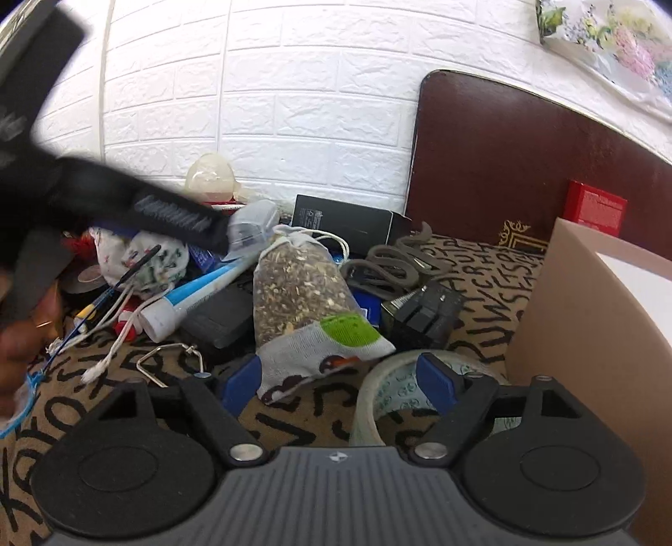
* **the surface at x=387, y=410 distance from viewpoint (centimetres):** 16.8
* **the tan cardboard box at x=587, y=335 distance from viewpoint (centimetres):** 10.3
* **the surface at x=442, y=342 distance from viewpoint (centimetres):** 17.3
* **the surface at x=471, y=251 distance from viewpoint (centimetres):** 37.0
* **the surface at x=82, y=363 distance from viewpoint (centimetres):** 16.4
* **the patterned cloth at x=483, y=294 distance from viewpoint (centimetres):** 28.5
